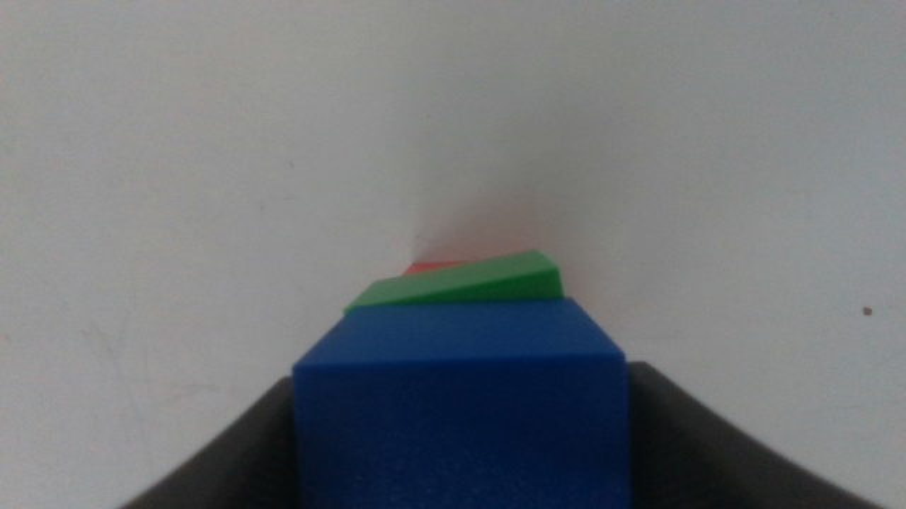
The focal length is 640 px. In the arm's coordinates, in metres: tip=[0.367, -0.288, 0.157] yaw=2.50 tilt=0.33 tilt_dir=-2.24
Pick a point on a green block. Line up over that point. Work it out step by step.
Green block: at (517, 276)
Where the gripper would land: (479, 411)
Offset right in the picture: about 0.013 m
Offset up in the picture: about 0.020 m
Picture right, in the arm's axes = (cos(yaw), sin(yaw)) = (cos(2.50), sin(2.50)) = (-0.801, 0.598)
Picture up, in the arm's axes = (-sin(yaw), cos(yaw)) = (-0.598, -0.801)
Move = offset right * picture right + offset up * picture up = 0.013 * (-0.801, 0.598) + 0.020 * (-0.598, -0.801) = (-0.022, -0.008) m
Target = tip + move = (0.367, -0.288) + (-0.022, -0.008) = (0.345, -0.296) m
Length of the move = sqrt((-0.022)^2 + (-0.008)^2) = 0.023 m
Lined up already (within 0.02 m)? 0.023 >= 0.02, so no
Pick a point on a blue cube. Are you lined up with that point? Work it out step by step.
Blue cube: at (460, 402)
Where the gripper would land: (479, 411)
Offset right in the picture: about -0.004 m
Offset up in the picture: about 0.007 m
Picture right, in the arm's axes = (cos(yaw), sin(yaw)) = (cos(2.50), sin(2.50)) = (-0.801, 0.598)
Picture up, in the arm's axes = (-sin(yaw), cos(yaw)) = (-0.598, -0.801)
Move = offset right * picture right + offset up * picture up = -0.004 * (-0.801, 0.598) + 0.007 * (-0.598, -0.801) = (-0.001, -0.008) m
Target = tip + move = (0.367, -0.288) + (-0.001, -0.008) = (0.366, -0.296) m
Length of the move = sqrt((-0.001)^2 + (-0.008)^2) = 0.008 m
Lined up (within 0.02 m)? 0.008 < 0.02, so yes
